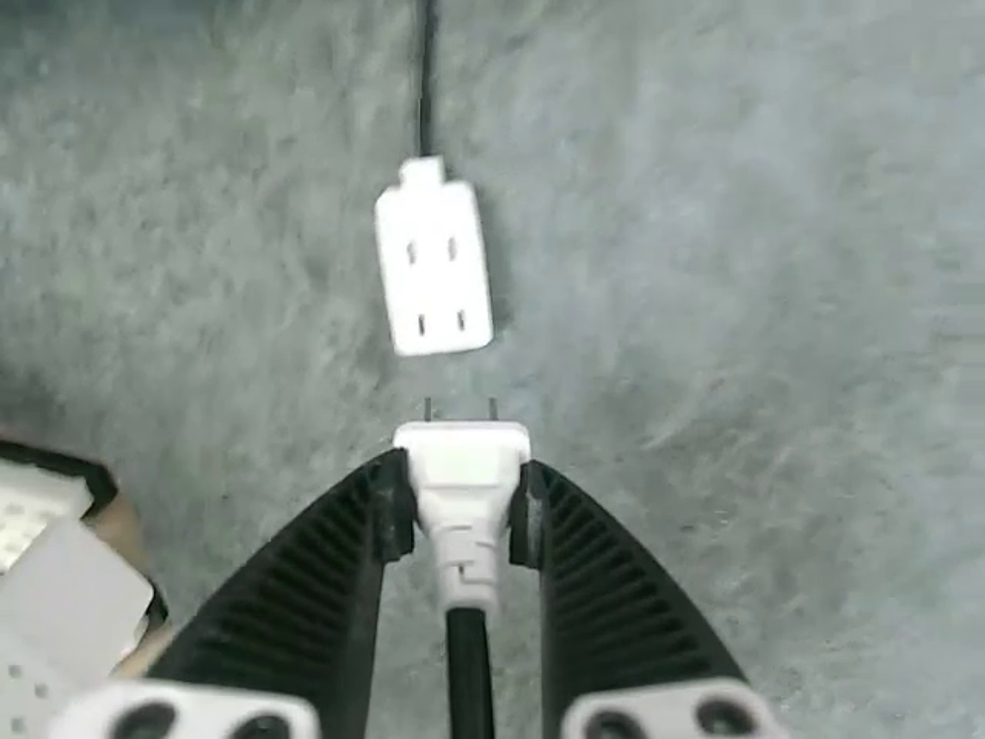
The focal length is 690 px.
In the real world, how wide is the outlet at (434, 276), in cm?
about 3.1 cm
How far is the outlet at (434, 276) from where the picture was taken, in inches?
about 8.1 in
